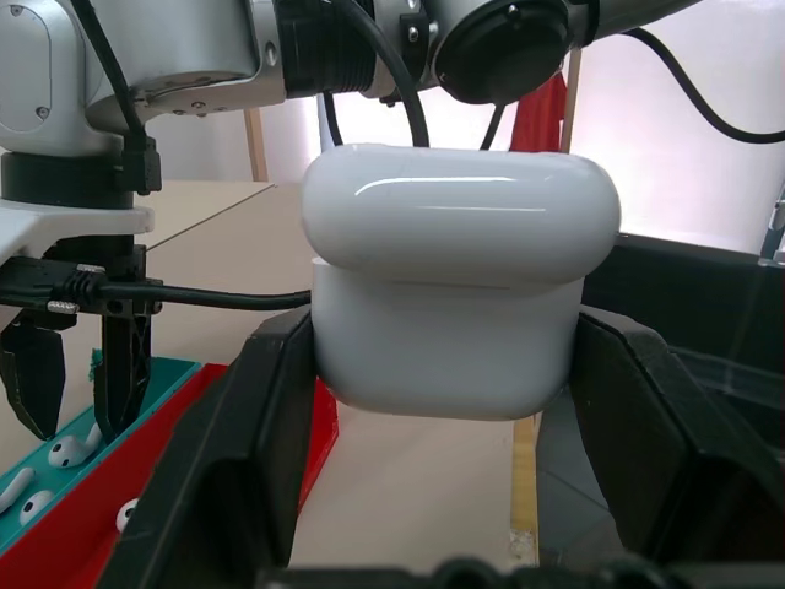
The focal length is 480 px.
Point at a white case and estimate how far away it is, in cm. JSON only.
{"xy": [458, 276], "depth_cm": 7.7}
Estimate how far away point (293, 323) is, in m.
0.089
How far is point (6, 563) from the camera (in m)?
0.156
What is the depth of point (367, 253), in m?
0.075
